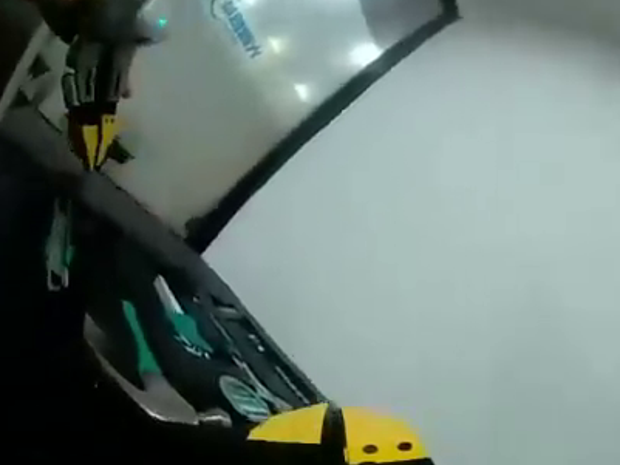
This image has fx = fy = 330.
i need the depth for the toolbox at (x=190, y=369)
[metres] 0.206 m
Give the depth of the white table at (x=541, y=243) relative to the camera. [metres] 0.579 m
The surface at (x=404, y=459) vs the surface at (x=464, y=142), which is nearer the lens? The surface at (x=404, y=459)
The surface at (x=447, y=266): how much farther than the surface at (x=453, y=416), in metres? 0.168 m
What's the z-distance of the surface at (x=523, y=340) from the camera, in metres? 0.500 m
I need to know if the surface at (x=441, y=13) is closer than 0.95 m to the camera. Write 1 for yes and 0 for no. 0
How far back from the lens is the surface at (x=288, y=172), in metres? 1.033 m
